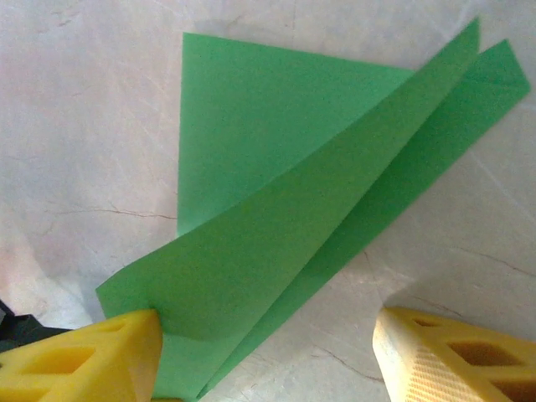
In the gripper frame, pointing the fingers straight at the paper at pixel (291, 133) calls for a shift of 0.5 centimetres right and 5.0 centimetres up.
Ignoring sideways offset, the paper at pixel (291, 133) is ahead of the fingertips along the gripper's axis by 1.8 centimetres.
